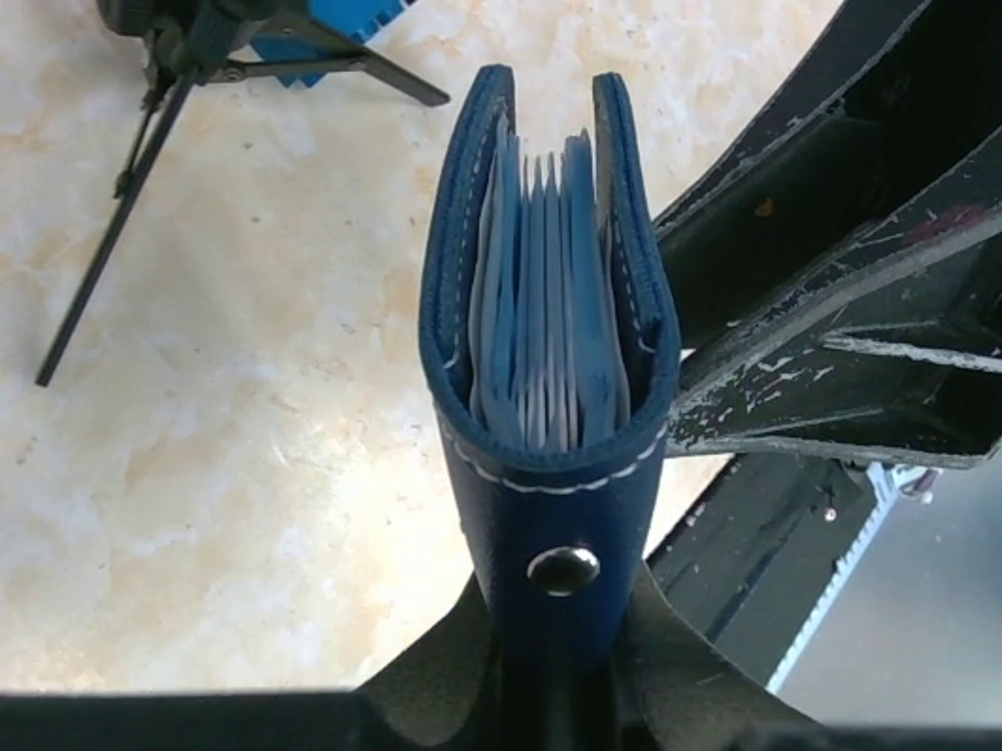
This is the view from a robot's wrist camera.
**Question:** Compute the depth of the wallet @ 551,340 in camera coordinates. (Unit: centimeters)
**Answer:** 8.2 centimeters

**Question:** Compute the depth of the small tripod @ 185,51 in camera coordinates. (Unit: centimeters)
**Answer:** 21.0 centimeters

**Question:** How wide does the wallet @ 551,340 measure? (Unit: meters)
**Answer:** 0.024 meters

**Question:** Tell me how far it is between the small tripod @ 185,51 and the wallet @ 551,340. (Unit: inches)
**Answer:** 7.3 inches

